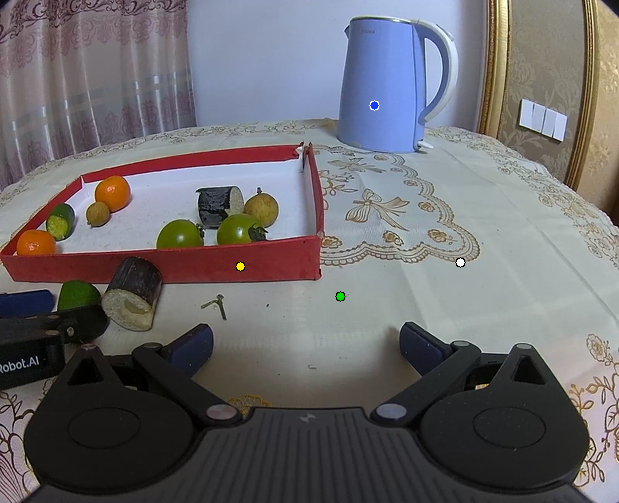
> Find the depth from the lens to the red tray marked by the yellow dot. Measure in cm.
Somewhere near 17.9 centimeters.
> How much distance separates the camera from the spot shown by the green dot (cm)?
Around 18.1 centimeters.
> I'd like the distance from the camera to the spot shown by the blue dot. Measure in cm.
Estimated at 39.7 centimeters.
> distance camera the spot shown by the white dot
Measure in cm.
The depth is 20.8 centimeters.
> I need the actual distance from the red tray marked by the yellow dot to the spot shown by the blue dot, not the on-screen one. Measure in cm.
Best guess: 35.7 centimeters.
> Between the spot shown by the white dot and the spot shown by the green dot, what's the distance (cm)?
About 10.6 centimeters, straight-line.
